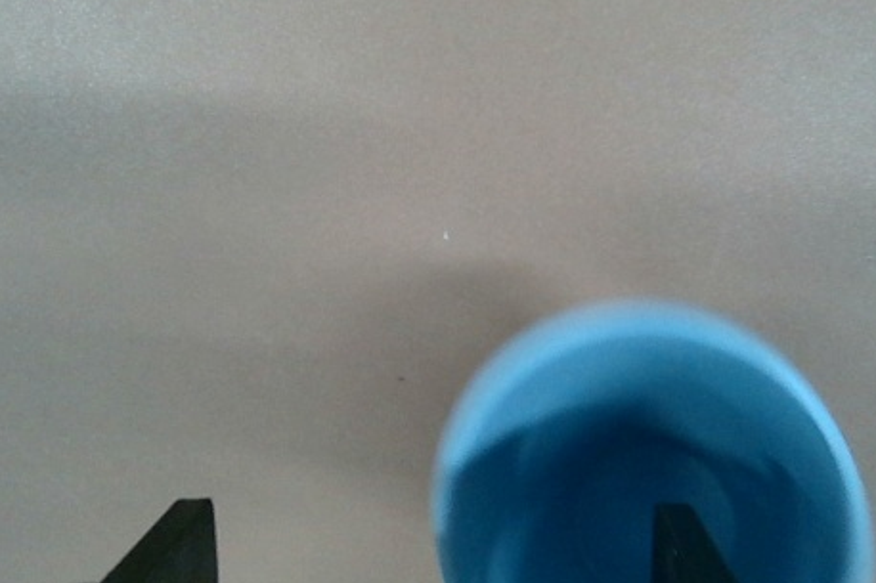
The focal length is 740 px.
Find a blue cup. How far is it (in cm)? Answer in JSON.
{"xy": [616, 410], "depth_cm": 18.6}
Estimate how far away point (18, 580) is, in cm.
23.3
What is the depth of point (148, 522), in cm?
23.0
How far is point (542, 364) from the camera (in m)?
0.158
